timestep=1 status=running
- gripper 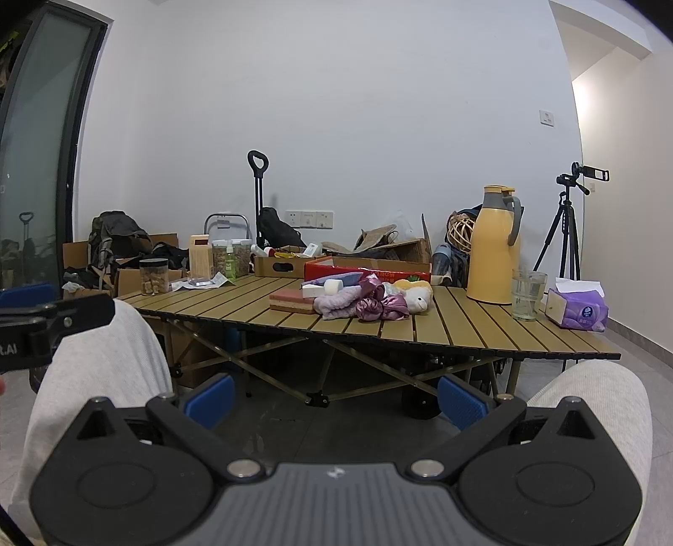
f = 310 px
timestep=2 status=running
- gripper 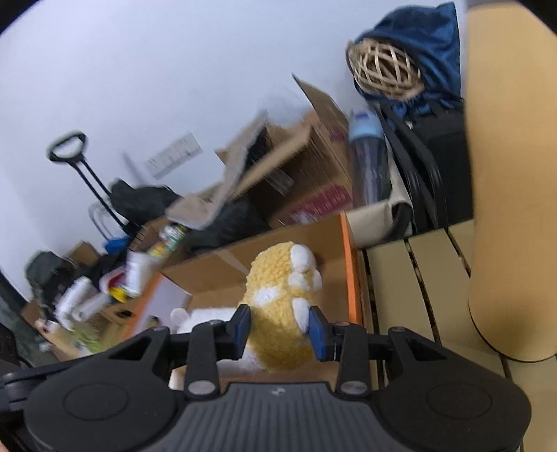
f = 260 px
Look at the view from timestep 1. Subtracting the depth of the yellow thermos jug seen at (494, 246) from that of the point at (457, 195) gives 69.7cm.
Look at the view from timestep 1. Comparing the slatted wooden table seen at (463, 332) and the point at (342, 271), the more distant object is the point at (342, 271).
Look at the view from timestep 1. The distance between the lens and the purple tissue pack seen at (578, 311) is 52.7cm.
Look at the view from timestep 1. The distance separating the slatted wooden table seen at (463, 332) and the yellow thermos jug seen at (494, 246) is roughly 32.4cm.
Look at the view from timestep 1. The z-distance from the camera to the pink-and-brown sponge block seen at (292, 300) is 62.4cm.
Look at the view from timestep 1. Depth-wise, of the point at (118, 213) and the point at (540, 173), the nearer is the point at (540, 173).
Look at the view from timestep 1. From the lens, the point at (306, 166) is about 153.7cm away.
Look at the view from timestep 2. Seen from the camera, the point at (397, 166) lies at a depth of 41.4cm.
